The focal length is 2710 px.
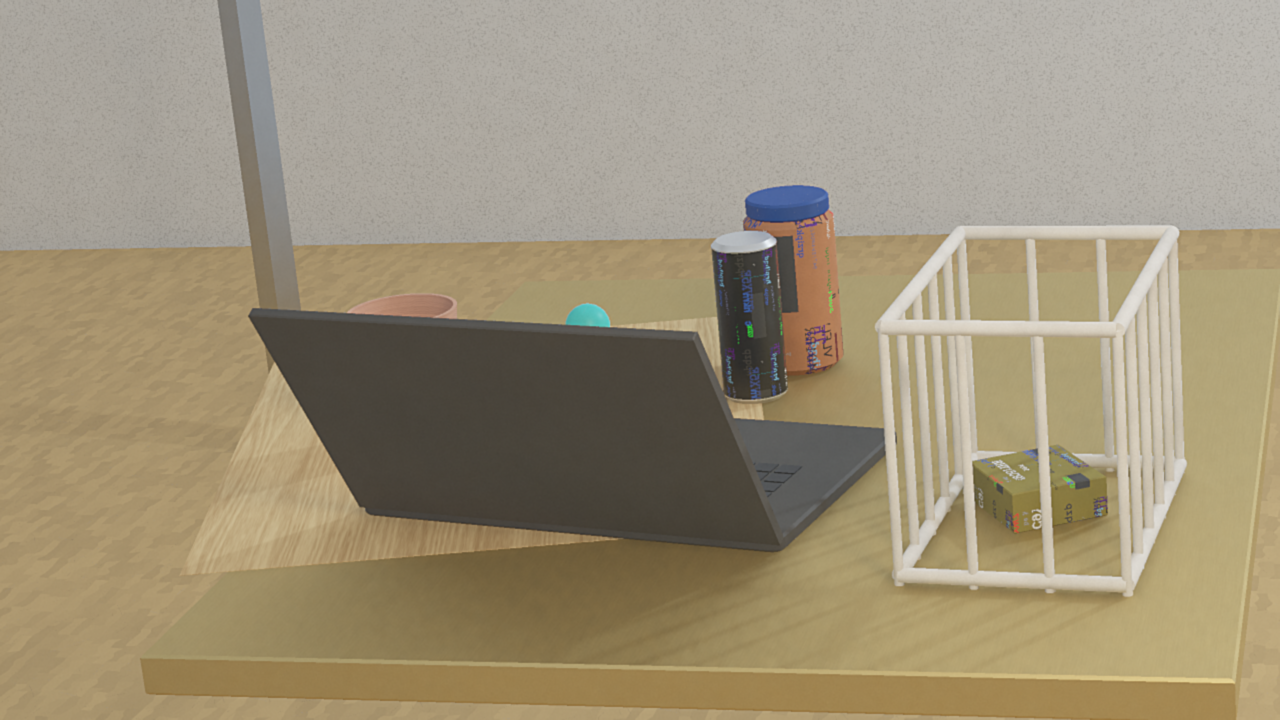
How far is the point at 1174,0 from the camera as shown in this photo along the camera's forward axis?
5.065 metres

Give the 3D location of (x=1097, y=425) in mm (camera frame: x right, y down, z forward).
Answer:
(352, 50, 2084)

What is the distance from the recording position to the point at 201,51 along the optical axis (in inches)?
221.61

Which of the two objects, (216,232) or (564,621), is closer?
(564,621)

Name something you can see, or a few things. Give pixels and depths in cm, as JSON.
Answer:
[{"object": "laptop", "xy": [555, 429], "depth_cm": 187.0}, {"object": "jar", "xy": [803, 272], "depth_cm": 223.8}]

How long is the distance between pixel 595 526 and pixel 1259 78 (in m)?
3.403

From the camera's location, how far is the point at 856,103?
529.0cm

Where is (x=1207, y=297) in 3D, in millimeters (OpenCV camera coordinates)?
(498, -55, 2378)

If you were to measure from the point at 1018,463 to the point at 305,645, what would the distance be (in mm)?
522

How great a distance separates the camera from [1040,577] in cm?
177.9

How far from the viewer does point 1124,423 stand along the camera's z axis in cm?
172.8

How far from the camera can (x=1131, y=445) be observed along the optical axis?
1779 millimetres

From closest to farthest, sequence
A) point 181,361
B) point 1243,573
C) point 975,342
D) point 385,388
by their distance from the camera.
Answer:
point 1243,573
point 385,388
point 975,342
point 181,361

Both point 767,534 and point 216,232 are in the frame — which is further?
point 216,232

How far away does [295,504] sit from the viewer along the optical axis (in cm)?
207.7

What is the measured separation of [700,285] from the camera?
8.406 ft

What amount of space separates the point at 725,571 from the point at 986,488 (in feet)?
0.662

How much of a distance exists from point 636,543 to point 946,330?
0.314 m
